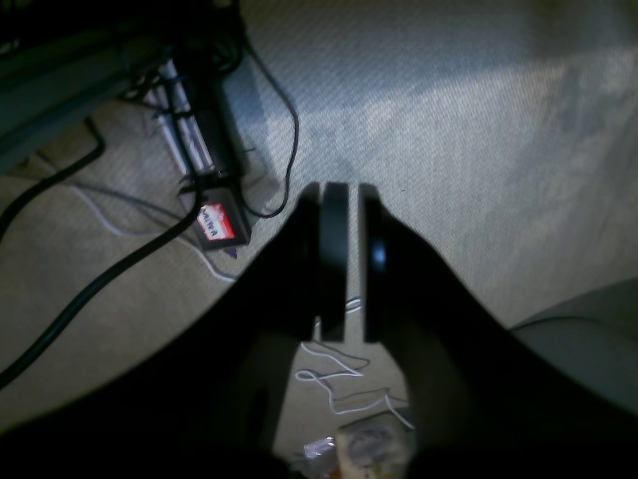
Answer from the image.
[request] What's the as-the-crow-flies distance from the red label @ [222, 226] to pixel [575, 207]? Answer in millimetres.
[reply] 781 millimeters
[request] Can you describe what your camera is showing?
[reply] My dark gripper fingers point over a dimly lit, greyish-beige surface with a thick cable and a dark device with a small label on the left, and thin, tangled pale strands near the bottom.
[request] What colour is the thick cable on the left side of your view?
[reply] The thick cable on the left is black.
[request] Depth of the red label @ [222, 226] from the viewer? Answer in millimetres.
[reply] 681 millimeters
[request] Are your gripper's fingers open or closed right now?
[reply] Almost fully closed
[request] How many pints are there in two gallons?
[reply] There are 16 pints in two gallons.
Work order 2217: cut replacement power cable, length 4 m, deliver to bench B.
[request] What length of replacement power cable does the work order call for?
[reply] 4 m
